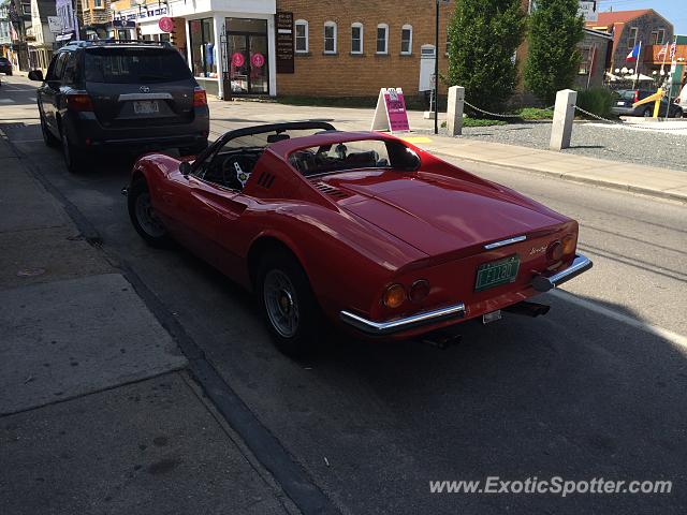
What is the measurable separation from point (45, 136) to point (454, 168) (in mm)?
10570

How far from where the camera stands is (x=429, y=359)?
383cm

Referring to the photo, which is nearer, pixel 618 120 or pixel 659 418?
pixel 659 418

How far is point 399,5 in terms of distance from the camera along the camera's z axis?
106 feet

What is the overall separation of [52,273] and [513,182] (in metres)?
7.44

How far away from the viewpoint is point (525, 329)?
425cm

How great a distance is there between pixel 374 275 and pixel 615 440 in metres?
1.52

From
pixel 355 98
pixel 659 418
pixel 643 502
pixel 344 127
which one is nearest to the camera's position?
pixel 643 502

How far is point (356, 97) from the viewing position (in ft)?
107

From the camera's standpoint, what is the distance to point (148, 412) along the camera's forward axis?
125 inches

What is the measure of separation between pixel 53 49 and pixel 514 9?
204 ft

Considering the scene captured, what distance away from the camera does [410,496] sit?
2607 millimetres

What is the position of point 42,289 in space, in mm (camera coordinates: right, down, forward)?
(-2469, 260, 4734)

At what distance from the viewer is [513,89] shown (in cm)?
1898

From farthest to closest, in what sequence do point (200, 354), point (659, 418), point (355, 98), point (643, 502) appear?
point (355, 98) → point (200, 354) → point (659, 418) → point (643, 502)

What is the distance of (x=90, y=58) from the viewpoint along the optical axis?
8539mm

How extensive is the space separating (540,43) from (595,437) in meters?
20.0

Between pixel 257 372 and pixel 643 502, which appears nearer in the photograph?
pixel 643 502

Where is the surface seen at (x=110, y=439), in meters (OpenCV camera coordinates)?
(-1.19, 0.93, 2.95)

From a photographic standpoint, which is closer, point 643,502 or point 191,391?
point 643,502

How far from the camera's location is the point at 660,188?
357 inches

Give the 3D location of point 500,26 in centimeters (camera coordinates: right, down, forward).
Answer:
(474, -697, 1739)

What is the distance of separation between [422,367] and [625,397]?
1.20 metres
